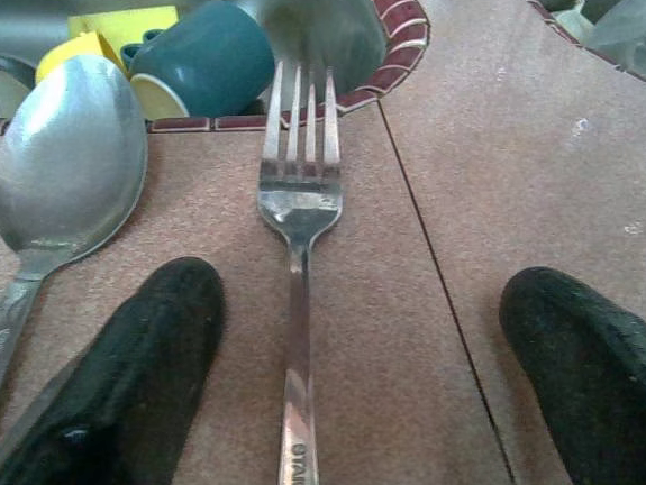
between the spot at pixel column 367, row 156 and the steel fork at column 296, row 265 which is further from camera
The spot at pixel column 367, row 156
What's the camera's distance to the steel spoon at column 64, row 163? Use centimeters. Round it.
Roughly 11 centimeters
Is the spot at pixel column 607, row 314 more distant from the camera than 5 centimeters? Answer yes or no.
Yes
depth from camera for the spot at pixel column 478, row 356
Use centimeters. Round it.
Roughly 10 centimeters
